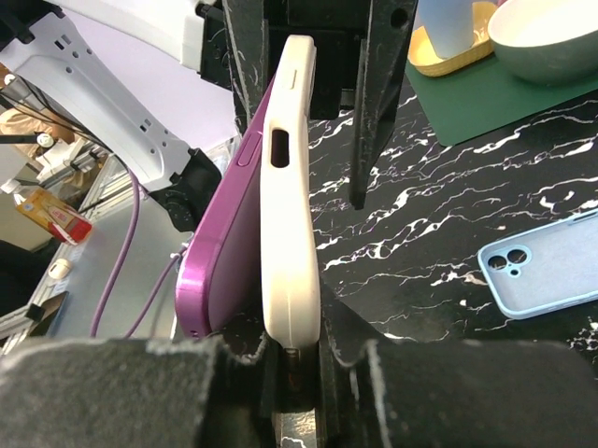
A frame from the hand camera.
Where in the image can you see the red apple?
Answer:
Not in frame
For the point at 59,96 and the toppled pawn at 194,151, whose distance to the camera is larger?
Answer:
Not in frame
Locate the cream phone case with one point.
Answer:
291,188
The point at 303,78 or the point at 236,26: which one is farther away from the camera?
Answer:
The point at 236,26
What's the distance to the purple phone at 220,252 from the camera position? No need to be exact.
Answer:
8 cm
